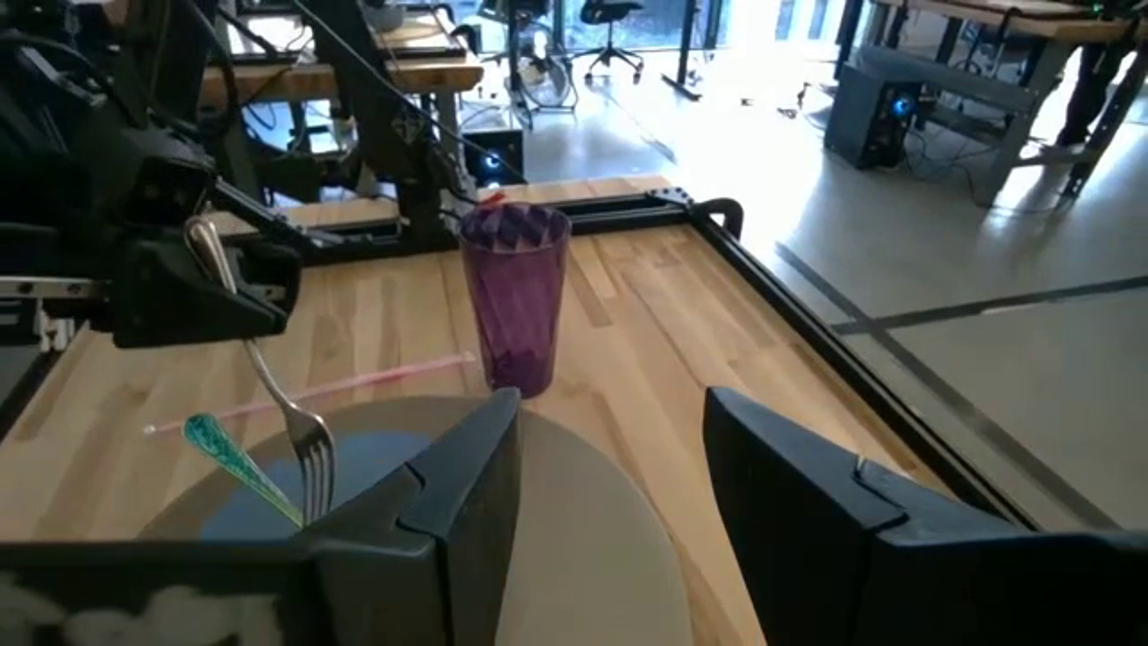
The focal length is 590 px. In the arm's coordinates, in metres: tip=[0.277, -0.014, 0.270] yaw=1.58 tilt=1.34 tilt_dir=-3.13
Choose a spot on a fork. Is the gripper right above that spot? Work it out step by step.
Fork: pixel (316, 436)
Where the gripper would land: below the picture
Offset right in the picture ≈ -0.157 m
Offset up in the picture ≈ 0.153 m
Picture right, in the arm's axes = (cos(yaw), sin(yaw)) = (cos(1.58), sin(1.58)) = (-0.009, 1.000)
Picture up, in the arm's axes = (-sin(yaw), cos(yaw)) = (-1.000, -0.009)
Move = offset right * picture right + offset up * picture up = -0.157 * (-0.009, 1.000) + 0.153 * (-1.000, -0.009) = (-0.152, -0.158) m
Goal = tip + move = (0.277, -0.014) + (-0.152, -0.158) = (0.125, -0.172) m
Length of the move = sqrt((-0.152)^2 + (-0.158)^2) = 0.219 m
Lined up (within 0.02 m)? 0.219 >= 0.02, so no
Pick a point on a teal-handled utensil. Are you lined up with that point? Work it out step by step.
Teal-handled utensil: pixel (205, 433)
Where the gripper would land: below the picture
Offset right in the picture ≈ -0.241 m
Offset up in the picture ≈ 0.177 m
Picture right, in the arm's axes = (cos(yaw), sin(yaw)) = (cos(1.58), sin(1.58)) = (-0.009, 1.000)
Picture up, in the arm's axes = (-sin(yaw), cos(yaw)) = (-1.000, -0.009)
Move = offset right * picture right + offset up * picture up = -0.241 * (-0.009, 1.000) + 0.177 * (-1.000, -0.009) = (-0.175, -0.243) m
Goal = tip + move = (0.277, -0.014) + (-0.175, -0.243) = (0.102, -0.257) m
Length of the move = sqrt((-0.175)^2 + (-0.243)^2) = 0.299 m
Lined up (within 0.02 m)? 0.299 >= 0.02, so no
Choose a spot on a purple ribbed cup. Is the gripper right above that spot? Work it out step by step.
Purple ribbed cup: pixel (512, 234)
Where the gripper would land: below the picture
Offset right in the picture ≈ -0.065 m
Offset up in the picture ≈ 0.377 m
Picture right, in the arm's axes = (cos(yaw), sin(yaw)) = (cos(1.58), sin(1.58)) = (-0.009, 1.000)
Picture up, in the arm's axes = (-sin(yaw), cos(yaw)) = (-1.000, -0.009)
Move = offset right * picture right + offset up * picture up = -0.065 * (-0.009, 1.000) + 0.377 * (-1.000, -0.009) = (-0.376, -0.068) m
Goal = tip + move = (0.277, -0.014) + (-0.376, -0.068) = (-0.099, -0.082) m
Length of the move = sqrt((-0.376)^2 + (-0.068)^2) = 0.382 m
Lined up (within 0.02 m)? 0.382 >= 0.02, so no
